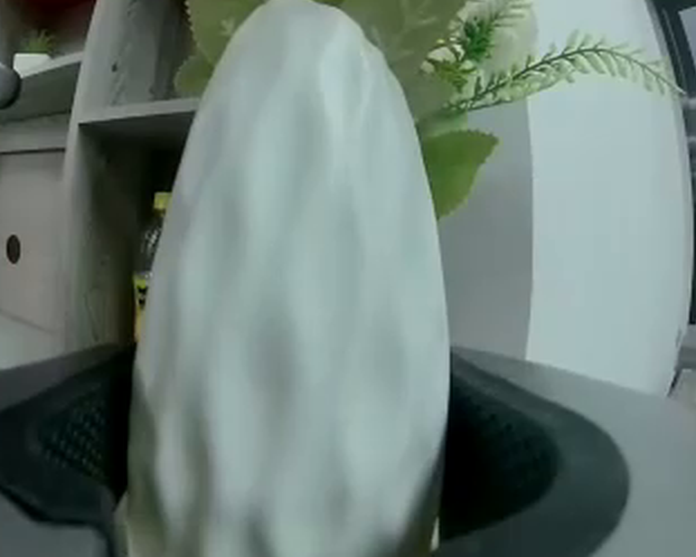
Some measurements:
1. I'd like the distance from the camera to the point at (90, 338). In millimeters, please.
The depth is 276 mm.
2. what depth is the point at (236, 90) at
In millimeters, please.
56 mm or so.
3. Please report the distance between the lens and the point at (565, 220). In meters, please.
Maybe 0.354 m.
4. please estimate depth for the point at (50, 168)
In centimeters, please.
The point at (50, 168) sits about 35.6 cm away.
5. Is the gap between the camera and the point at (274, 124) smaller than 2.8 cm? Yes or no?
No.
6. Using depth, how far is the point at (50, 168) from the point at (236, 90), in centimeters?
Best guess: 51.6 cm.
